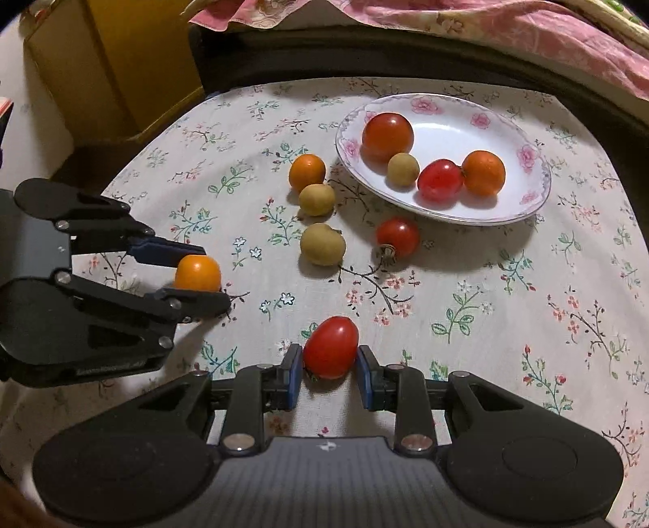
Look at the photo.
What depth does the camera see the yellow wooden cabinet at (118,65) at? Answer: It's 44.2 centimetres away.
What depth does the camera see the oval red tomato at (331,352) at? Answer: It's 13.8 centimetres away.
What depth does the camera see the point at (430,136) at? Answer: It's 25.3 centimetres away.
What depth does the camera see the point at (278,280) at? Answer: It's 20.1 centimetres away.
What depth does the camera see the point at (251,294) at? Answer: It's 19.7 centimetres away.
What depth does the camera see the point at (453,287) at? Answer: It's 18.6 centimetres away.
